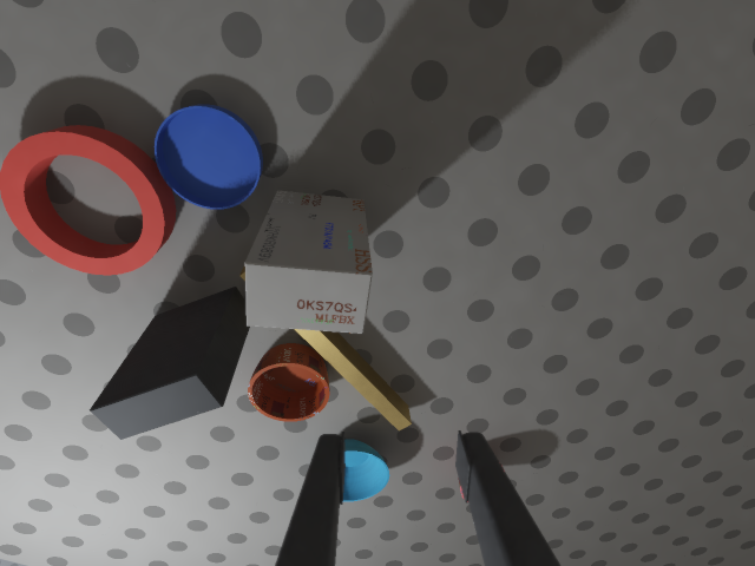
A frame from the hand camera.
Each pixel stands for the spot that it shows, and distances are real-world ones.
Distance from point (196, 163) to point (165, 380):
15.3 centimeters
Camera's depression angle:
59°
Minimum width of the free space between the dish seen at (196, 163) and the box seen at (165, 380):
7.4 centimeters
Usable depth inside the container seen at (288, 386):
3.1 centimeters
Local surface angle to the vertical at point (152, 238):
90°
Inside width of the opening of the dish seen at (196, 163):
6.8 centimeters
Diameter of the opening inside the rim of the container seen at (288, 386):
6.6 centimeters
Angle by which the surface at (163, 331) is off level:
90°
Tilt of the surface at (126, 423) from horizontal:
0°
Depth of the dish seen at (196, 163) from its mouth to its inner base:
1.1 centimeters
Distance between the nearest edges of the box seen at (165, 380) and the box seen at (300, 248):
5.9 centimeters
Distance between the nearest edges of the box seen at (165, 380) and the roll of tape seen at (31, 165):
5.1 centimeters
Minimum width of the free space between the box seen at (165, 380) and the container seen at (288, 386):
3.5 centimeters
